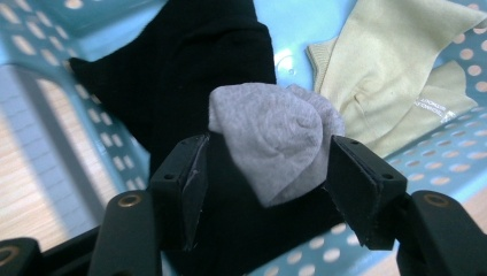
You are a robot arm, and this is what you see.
Q1. the bunched grey sock @ (276, 138) broader than 7in
A1. No

Q2. Tell me which of the bunched grey sock @ (276, 138) and the yellow sock @ (403, 75) is more distant from the lens.
A2. The yellow sock

Q3. how far away is the black sock @ (190, 75) from the camera in this shot
A3. 6.6in

Q4. Q: distance between the black sock @ (190, 75) and the bunched grey sock @ (276, 138)?
A4. 2.8in

